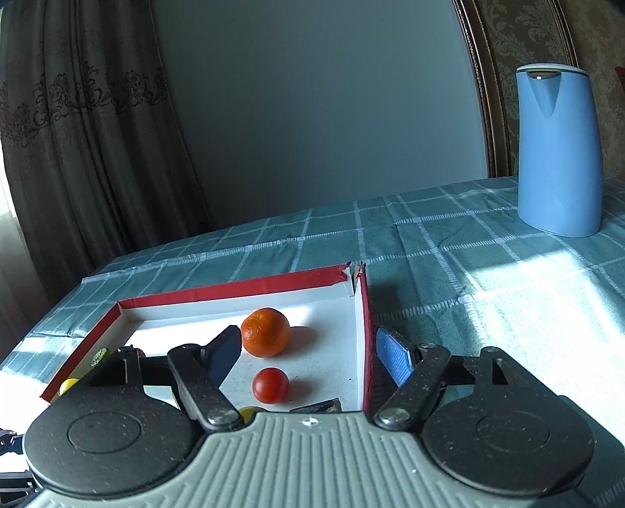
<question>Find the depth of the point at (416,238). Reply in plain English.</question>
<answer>Measured from the camera, the point at (416,238) is 14.5 inches away.</answer>
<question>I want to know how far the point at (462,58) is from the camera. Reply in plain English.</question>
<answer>The camera depth at the point at (462,58) is 26.8 inches.</answer>
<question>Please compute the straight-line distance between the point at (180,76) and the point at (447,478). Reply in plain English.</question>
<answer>The segment joining the point at (180,76) and the point at (447,478) has a length of 58.3 inches.</answer>
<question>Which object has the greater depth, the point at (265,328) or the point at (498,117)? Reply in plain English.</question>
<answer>Of the point at (265,328) and the point at (498,117), the more distant from the viewpoint is the point at (498,117).</answer>
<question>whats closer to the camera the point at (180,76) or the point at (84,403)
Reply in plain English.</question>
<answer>Of the point at (180,76) and the point at (84,403), the one in front from the camera's view is the point at (84,403).</answer>
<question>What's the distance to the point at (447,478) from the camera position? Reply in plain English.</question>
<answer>From where the picture was taken, the point at (447,478) is about 1.4 inches away.</answer>
